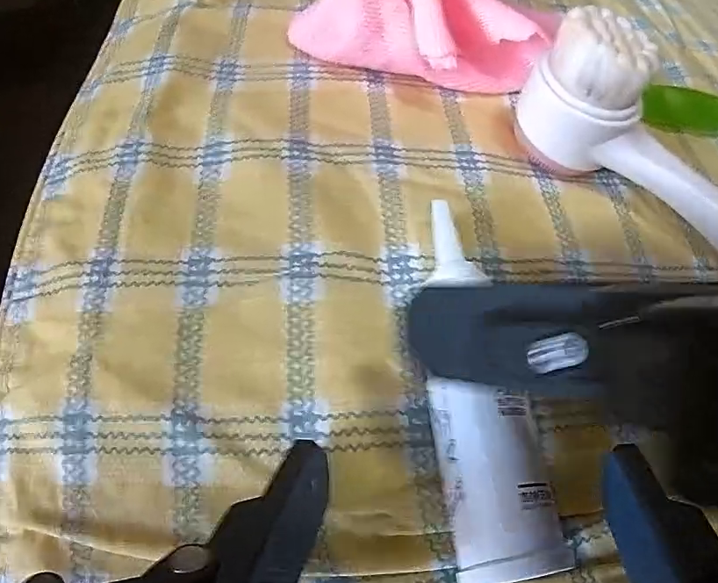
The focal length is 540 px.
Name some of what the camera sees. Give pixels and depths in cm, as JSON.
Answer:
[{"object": "yellow checked tablecloth", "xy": [205, 233], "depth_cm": 15.0}, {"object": "white brush", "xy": [611, 102], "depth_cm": 15.3}, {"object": "white tube", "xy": [495, 453], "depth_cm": 10.6}, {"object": "green leaf", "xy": [697, 115], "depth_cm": 22.0}, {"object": "crumpled pink cloth", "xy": [416, 14], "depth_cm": 17.3}]

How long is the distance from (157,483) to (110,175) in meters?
0.10

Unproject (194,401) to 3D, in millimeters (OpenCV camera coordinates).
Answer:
(-40, 25, 124)

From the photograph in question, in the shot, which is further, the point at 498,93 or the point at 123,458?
the point at 498,93

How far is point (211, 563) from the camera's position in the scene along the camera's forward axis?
3.01 inches

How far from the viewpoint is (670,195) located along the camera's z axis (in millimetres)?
166

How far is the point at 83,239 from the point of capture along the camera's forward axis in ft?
0.47

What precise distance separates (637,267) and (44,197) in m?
0.20

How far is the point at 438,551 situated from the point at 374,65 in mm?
165

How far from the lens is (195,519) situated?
10.9 centimetres

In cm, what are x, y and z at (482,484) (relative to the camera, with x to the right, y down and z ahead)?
(2.4, 3.9, 10.3)

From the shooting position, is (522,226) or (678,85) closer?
(522,226)

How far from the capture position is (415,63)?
0.18 metres

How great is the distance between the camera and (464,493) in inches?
4.11

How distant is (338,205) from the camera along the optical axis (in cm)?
16.2

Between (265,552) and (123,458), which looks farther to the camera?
(123,458)

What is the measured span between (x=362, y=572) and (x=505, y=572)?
0.103 ft

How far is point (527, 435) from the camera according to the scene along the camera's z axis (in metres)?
0.11
